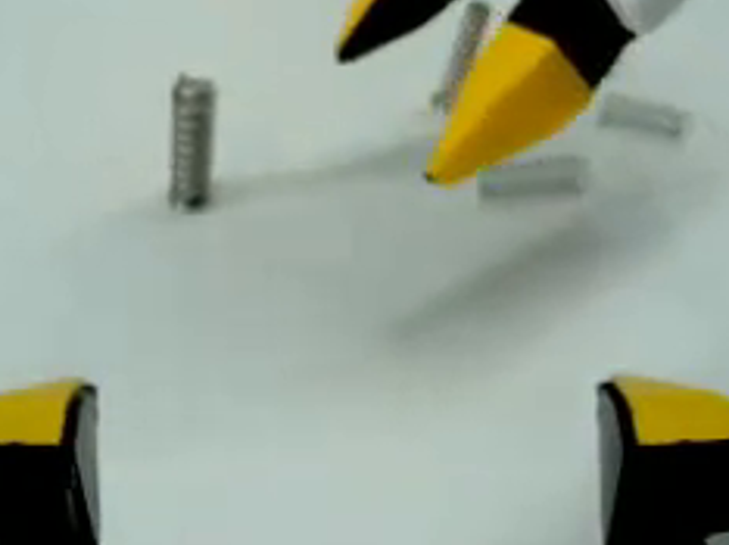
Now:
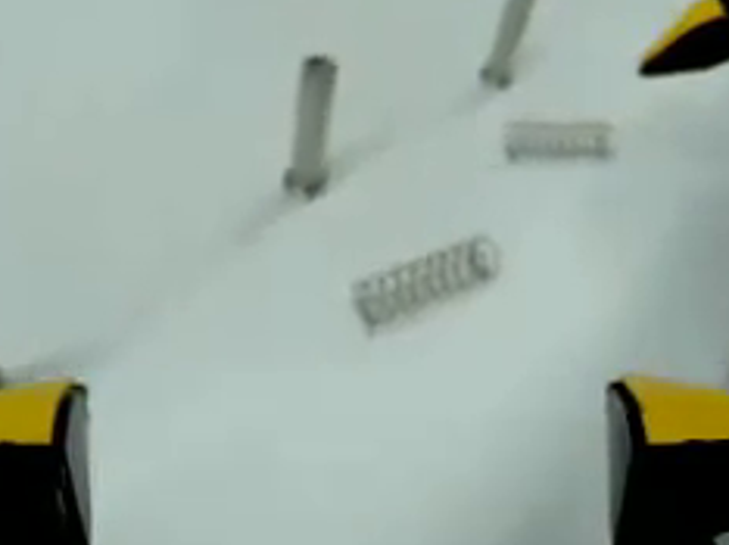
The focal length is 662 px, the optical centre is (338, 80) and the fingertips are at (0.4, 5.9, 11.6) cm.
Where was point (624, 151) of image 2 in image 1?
[692, 136]
